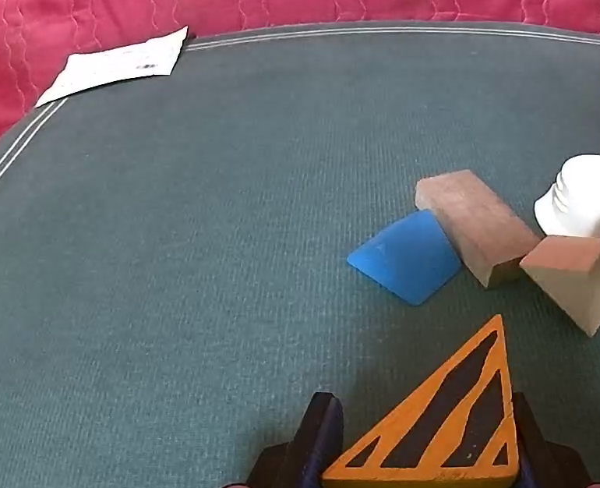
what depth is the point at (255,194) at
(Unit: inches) 9.5
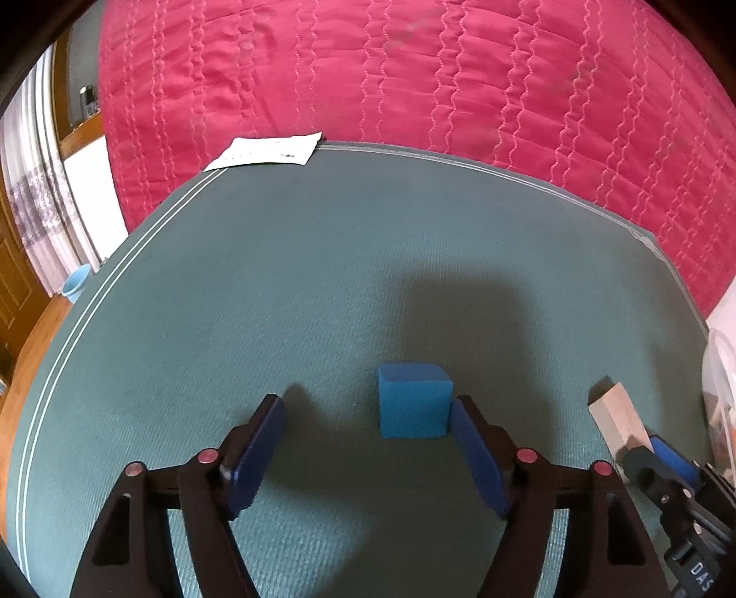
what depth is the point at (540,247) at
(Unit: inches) 8.7
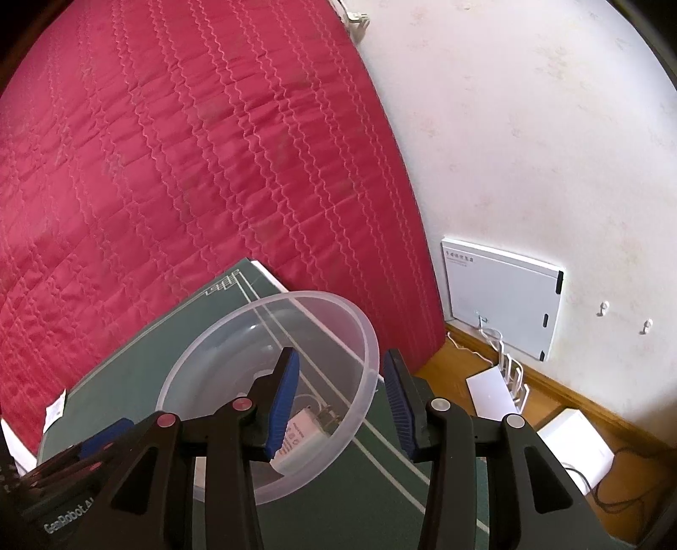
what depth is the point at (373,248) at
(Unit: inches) 27.6
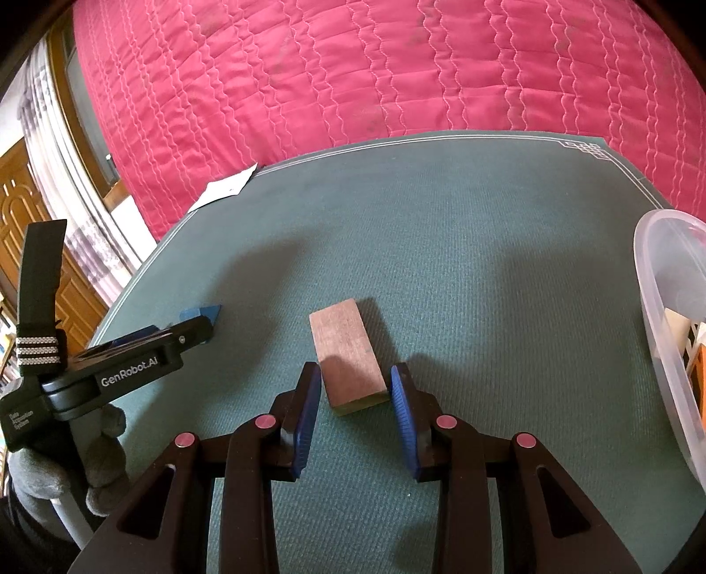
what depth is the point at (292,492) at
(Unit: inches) 4.0
